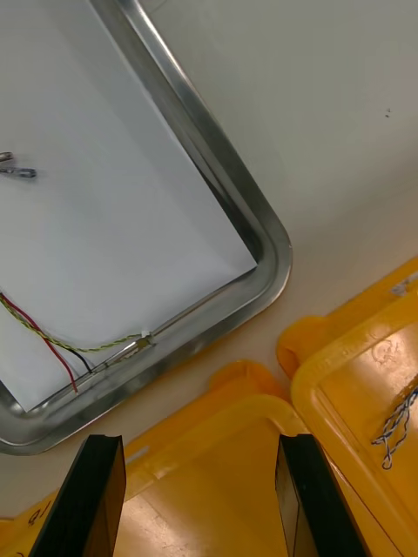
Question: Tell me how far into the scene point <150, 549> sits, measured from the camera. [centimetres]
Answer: It's roughly 29.6 centimetres from the lens.

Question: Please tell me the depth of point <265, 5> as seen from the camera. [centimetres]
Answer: Point <265, 5> sits about 21.7 centimetres away.

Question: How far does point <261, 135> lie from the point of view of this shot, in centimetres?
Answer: 23.3 centimetres.

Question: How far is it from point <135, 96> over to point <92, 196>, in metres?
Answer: Looks like 0.071 metres.

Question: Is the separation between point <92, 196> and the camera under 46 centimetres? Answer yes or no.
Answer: Yes.

